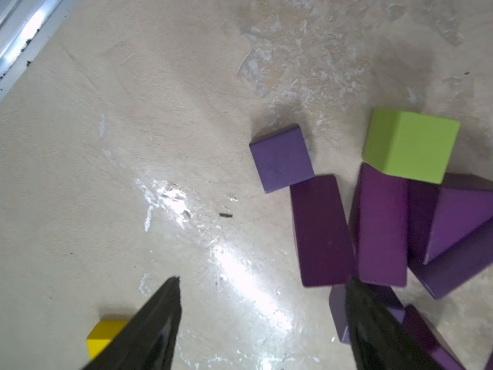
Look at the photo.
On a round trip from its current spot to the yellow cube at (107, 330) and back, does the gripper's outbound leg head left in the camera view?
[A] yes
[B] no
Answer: A
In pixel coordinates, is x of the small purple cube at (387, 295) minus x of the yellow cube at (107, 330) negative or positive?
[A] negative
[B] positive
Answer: B
